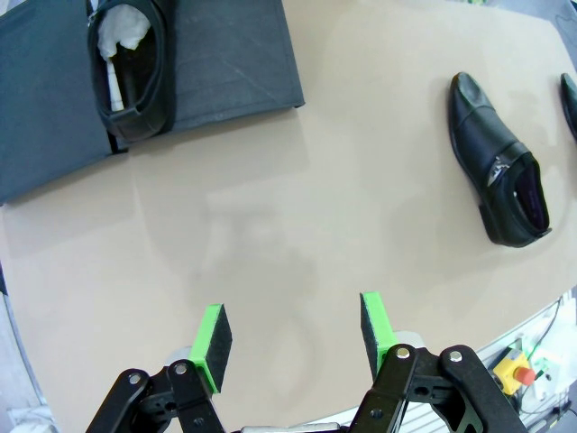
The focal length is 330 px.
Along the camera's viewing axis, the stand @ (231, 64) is 32 cm out.
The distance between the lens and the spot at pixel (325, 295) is 40 cm.
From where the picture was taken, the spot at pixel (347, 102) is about 42 cm away.
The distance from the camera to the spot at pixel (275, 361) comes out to 39 cm.
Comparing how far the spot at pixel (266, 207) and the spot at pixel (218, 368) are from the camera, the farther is the spot at pixel (266, 207).
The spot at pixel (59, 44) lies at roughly 27 cm from the camera.
